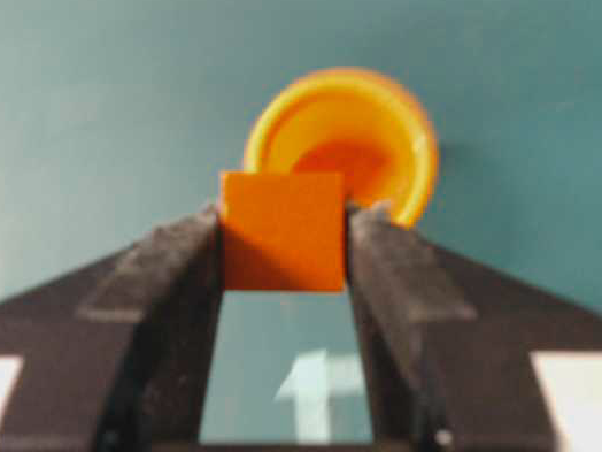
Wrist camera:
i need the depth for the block 14.5 cm
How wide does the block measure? 2.3 cm
